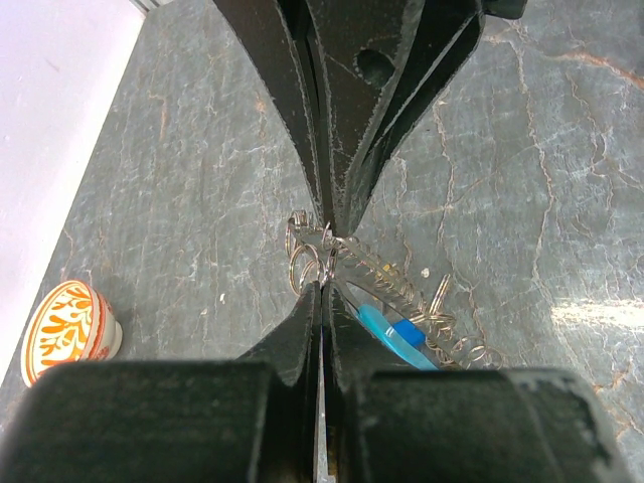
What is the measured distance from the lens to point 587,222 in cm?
26.6

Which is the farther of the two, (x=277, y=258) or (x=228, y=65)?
(x=228, y=65)

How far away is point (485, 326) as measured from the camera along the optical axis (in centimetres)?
27.3

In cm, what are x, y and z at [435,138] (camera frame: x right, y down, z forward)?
(9.3, -9.1, 34.2)

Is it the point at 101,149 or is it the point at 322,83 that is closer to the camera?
the point at 322,83

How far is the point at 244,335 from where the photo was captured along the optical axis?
0.365 metres

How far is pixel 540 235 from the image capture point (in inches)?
10.88

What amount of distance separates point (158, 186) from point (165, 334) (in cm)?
19.8

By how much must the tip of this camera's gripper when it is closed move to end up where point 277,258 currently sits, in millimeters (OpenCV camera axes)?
(-46, -4, 227)

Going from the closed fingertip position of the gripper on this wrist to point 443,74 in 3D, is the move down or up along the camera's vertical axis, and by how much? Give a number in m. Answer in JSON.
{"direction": "up", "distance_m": 0.071}

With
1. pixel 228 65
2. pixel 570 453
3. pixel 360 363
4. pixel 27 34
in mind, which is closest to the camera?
pixel 570 453

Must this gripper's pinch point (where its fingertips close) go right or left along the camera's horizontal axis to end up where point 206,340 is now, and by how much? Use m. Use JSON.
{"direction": "left", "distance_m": 0.116}

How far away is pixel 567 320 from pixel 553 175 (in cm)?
10.6

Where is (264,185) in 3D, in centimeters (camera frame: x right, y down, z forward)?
(-6.7, -6.0, 41.8)

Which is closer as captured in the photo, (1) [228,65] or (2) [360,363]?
(2) [360,363]

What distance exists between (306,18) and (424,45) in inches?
1.38

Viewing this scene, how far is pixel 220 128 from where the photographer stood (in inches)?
19.10

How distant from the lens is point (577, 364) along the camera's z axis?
242mm

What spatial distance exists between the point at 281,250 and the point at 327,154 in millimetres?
275

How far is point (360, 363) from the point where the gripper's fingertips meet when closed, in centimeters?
7.2

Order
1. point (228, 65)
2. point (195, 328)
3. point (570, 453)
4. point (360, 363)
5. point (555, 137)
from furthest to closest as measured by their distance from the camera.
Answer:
point (228, 65), point (195, 328), point (555, 137), point (360, 363), point (570, 453)

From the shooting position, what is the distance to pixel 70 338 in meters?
0.445

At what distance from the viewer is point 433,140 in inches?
13.47

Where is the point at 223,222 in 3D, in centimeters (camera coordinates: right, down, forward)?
(-11.2, -2.1, 42.6)

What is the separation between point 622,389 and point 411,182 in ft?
0.666

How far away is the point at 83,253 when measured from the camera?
53.5 cm

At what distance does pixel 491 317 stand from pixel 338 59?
0.792ft
